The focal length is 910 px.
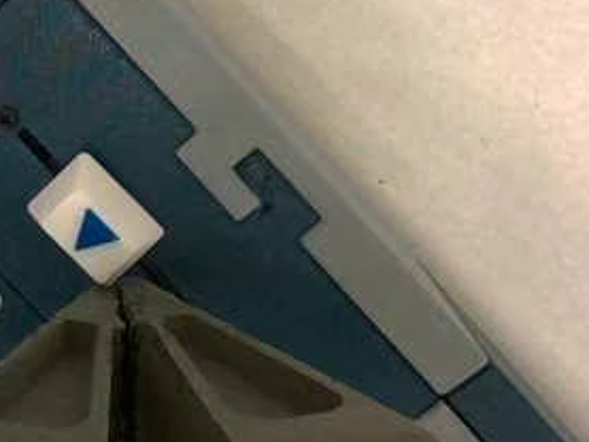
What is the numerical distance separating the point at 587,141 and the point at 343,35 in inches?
2.62

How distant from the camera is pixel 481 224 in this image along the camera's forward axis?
253 millimetres

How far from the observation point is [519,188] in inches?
9.90

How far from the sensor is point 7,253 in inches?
6.00

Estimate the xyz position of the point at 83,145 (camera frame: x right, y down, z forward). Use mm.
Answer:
(-35, -13, 149)

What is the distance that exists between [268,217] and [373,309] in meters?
0.024

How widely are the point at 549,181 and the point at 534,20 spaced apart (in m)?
0.041

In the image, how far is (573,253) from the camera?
258 millimetres

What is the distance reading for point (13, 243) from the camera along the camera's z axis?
152mm

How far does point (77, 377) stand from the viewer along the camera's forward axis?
98 mm

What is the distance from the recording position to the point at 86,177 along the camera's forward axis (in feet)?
0.464

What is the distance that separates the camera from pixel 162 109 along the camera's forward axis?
0.149 metres

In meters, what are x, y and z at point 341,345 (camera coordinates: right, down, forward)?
(0.007, 0.021, 0.164)

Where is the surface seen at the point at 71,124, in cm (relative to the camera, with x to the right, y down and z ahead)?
(-3.7, -1.6, 14.7)

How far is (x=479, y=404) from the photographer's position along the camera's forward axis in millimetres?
170
